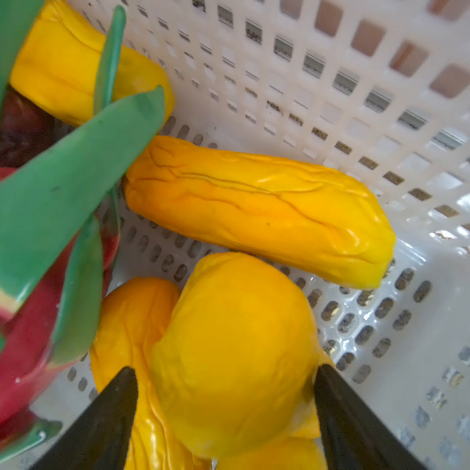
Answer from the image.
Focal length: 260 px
Taking min over x of the image's centre point and the basket at (454, 100), which would be picked, the object or the centre?
The centre.

To correct an aim that landed on the long yellow fruit at (52, 77) when the yellow toy fruit at (238, 353) was the target, which way in the image should it move, left or right?
Right.

If the long yellow fruit at (52, 77) were knocked directly away from the yellow toy fruit at (238, 353), would it slide toward the right or left edge of the picture?
Left.

